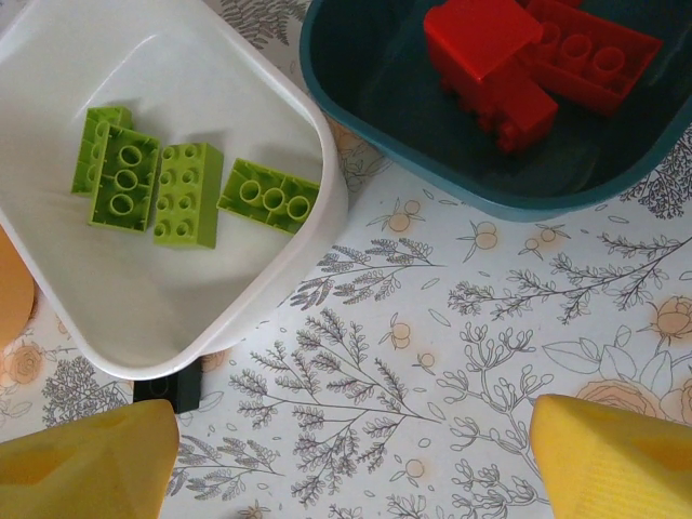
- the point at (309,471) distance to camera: 22.9 centimeters
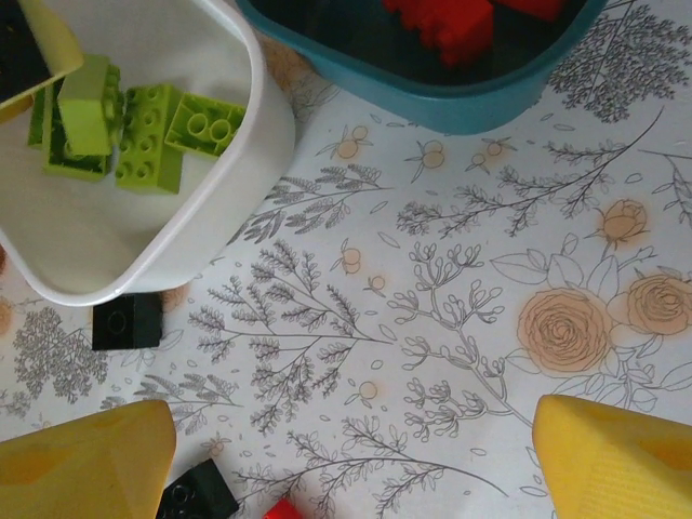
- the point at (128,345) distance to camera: 23.3 centimeters
